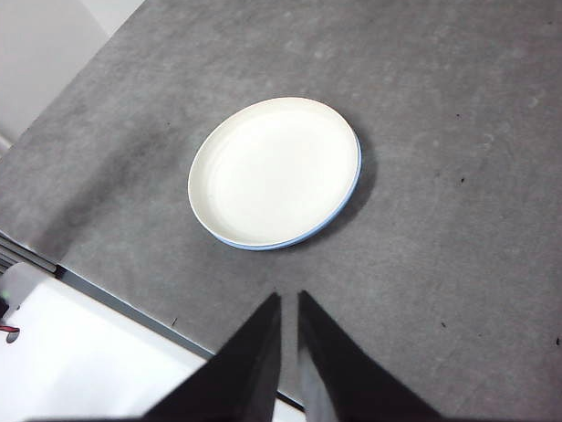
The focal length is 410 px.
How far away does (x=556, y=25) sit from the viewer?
471mm

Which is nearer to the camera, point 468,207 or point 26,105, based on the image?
point 468,207

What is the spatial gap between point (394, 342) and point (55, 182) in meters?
0.565

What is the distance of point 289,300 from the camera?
16.01 inches

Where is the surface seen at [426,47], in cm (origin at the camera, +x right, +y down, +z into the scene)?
(18.7, -21.1, 52.6)

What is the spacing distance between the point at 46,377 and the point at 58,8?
1304 millimetres

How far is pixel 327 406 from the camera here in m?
0.080

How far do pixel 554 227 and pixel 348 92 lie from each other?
28.8cm

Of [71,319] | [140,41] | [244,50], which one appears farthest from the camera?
[140,41]

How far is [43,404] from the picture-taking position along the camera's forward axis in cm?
44.0

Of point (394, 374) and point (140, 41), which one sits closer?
point (394, 374)

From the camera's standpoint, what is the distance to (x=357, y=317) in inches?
14.69

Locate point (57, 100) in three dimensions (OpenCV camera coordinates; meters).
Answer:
(-0.430, -0.213, 0.800)

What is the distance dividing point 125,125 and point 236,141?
242mm

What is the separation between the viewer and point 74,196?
0.618 metres

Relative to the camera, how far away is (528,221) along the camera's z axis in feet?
1.196

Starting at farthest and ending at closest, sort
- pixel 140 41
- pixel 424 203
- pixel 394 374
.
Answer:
pixel 140 41, pixel 424 203, pixel 394 374

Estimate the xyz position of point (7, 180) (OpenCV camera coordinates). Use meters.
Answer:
(-0.462, -0.052, 0.706)

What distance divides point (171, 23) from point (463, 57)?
22.21 inches

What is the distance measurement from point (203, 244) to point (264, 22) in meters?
0.418

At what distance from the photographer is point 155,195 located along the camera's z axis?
560 millimetres

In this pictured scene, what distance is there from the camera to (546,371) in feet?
0.992

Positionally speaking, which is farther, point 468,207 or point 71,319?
point 71,319
